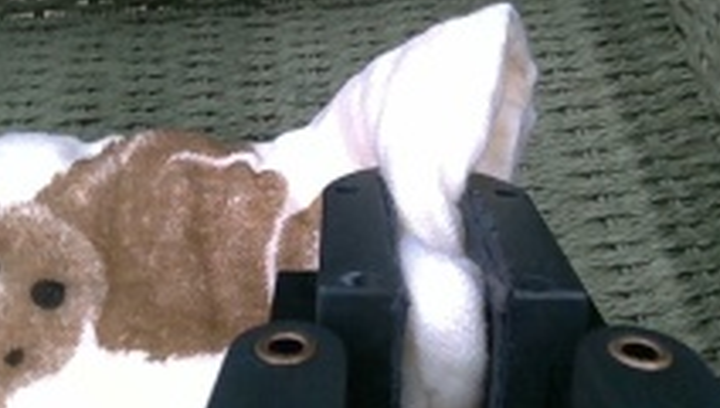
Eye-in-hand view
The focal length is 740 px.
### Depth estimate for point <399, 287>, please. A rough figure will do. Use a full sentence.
The picture puts point <399, 287> at a depth of 7 cm.

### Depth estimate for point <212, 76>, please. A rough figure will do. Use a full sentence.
The picture puts point <212, 76> at a depth of 32 cm.

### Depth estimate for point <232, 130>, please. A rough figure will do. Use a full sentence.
The picture puts point <232, 130> at a depth of 30 cm.

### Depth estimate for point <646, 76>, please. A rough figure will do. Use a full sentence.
The picture puts point <646, 76> at a depth of 32 cm.

